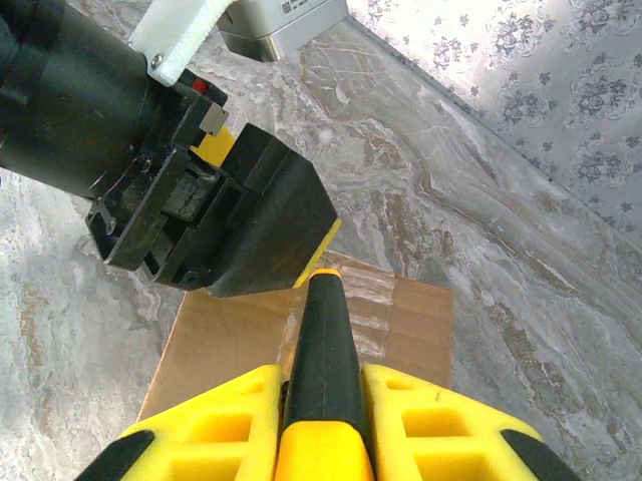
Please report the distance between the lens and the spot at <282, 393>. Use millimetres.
86 mm

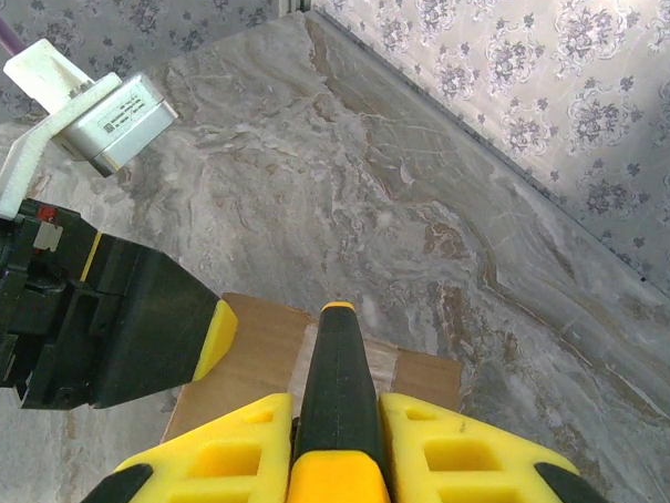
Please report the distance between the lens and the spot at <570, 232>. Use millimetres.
488 mm

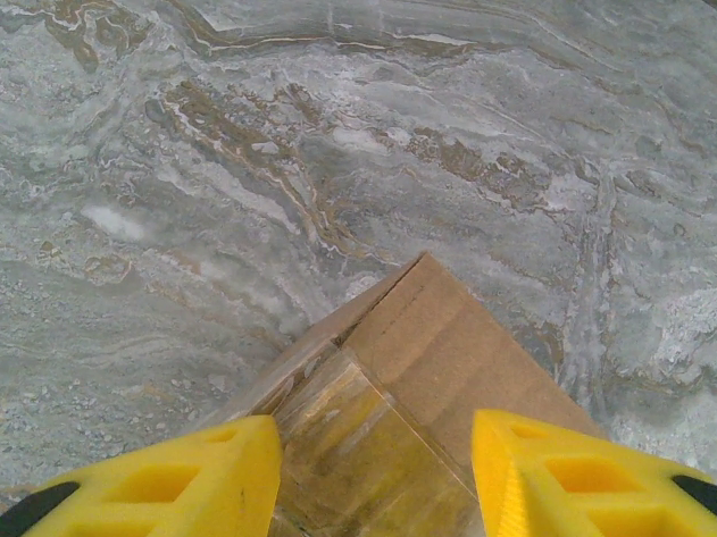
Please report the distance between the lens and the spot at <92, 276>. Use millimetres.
234 mm

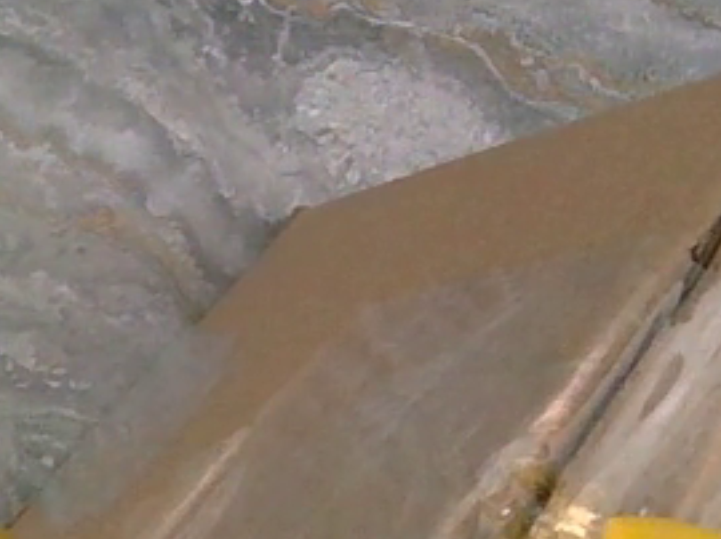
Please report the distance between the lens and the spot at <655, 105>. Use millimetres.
138 mm

